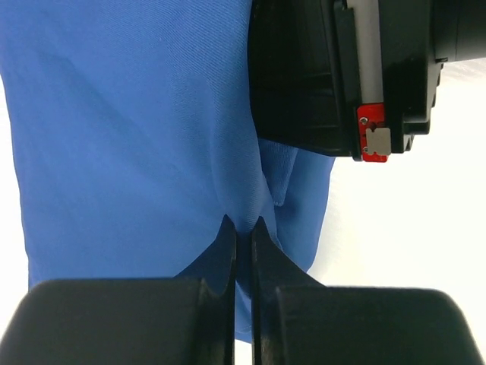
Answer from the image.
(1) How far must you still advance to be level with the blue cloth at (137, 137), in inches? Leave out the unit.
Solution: 1.7
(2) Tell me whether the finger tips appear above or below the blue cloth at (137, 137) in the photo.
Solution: below
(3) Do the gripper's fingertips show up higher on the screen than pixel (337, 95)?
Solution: no
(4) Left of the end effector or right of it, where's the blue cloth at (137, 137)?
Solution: left
